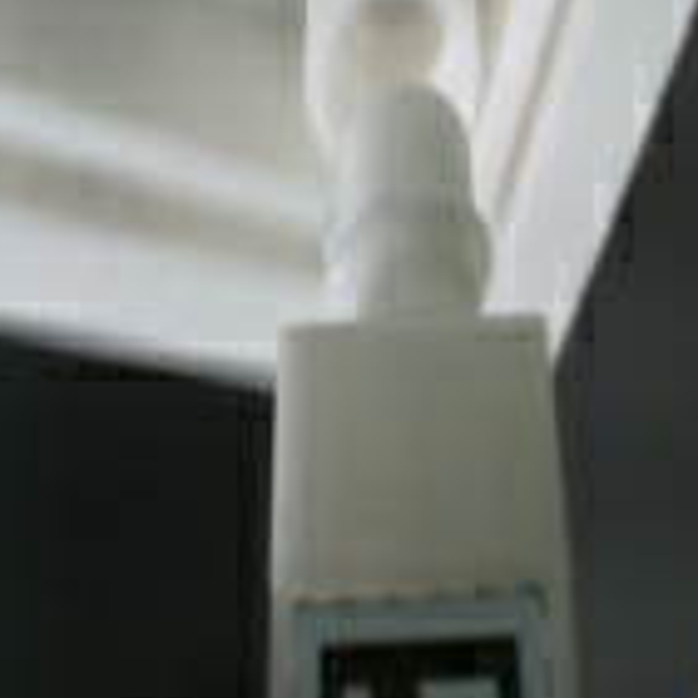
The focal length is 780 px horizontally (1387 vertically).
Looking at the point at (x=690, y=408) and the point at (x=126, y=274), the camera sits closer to the point at (x=126, y=274).
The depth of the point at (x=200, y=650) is 32.2 centimeters.
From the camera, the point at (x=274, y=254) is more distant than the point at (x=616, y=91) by 2.4 centimeters.
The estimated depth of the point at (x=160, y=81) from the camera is 15.8 centimeters.
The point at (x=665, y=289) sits 22.0 centimeters from the camera.
